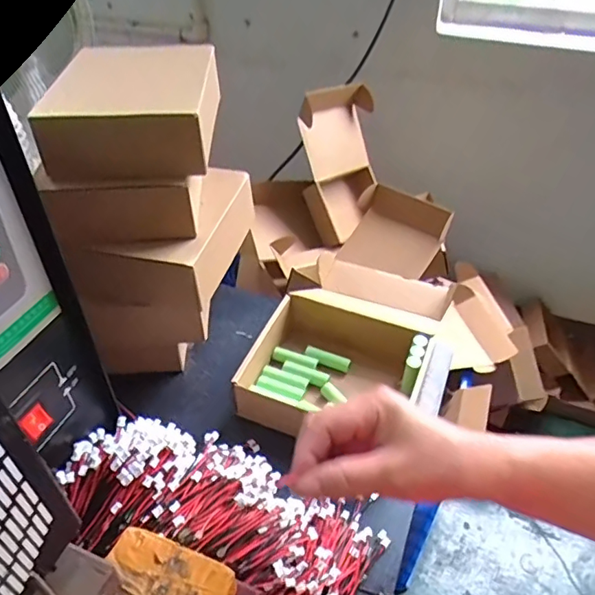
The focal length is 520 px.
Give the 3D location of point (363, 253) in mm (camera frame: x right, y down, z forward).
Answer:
(136, -90, 1085)

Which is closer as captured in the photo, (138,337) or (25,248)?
(25,248)

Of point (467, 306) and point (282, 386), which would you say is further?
point (467, 306)

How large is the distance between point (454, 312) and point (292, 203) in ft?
1.386

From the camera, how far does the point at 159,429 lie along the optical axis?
428 mm

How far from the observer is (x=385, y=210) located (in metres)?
1.059

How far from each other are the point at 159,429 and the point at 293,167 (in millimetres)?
862

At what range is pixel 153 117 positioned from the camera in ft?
1.361

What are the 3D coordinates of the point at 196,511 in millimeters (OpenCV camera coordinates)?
(-74, 157, 385)

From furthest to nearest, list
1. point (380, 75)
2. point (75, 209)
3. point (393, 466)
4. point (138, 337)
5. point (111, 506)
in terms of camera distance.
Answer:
1. point (380, 75)
2. point (138, 337)
3. point (75, 209)
4. point (111, 506)
5. point (393, 466)

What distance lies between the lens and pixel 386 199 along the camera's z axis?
41.03 inches

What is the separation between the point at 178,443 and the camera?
417 mm

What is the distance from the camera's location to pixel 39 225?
305mm

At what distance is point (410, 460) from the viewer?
29.1 cm

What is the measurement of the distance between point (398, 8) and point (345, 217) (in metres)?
0.532

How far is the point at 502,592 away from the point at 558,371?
0.535 meters

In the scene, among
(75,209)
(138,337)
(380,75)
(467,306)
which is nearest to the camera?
(75,209)

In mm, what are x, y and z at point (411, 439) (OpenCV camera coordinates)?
(65, 80, 296)

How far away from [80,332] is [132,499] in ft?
0.425

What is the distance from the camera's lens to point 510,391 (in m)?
1.110

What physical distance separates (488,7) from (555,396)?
102.0 centimetres

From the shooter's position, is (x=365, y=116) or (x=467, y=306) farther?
(x=365, y=116)

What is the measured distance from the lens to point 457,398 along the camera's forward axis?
0.969 m
